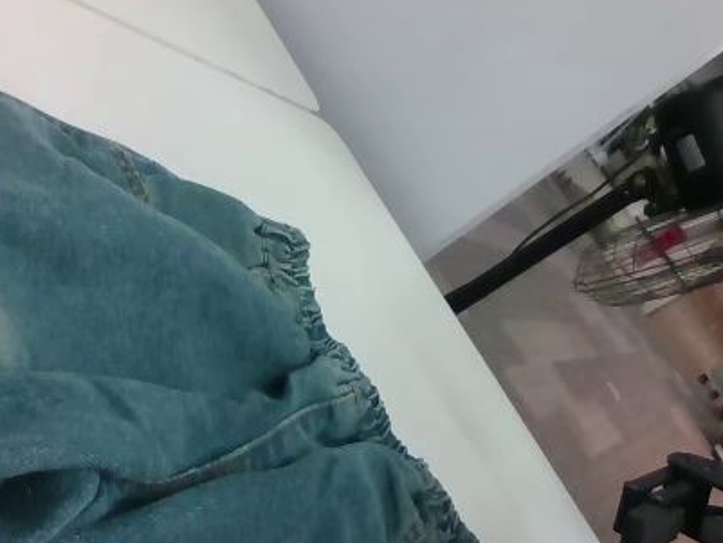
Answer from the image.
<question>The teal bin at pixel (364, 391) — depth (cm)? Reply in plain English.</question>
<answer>I'd need a view that shows the teal bin, and this one doesn't.</answer>
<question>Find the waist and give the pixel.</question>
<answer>(339, 377)</answer>
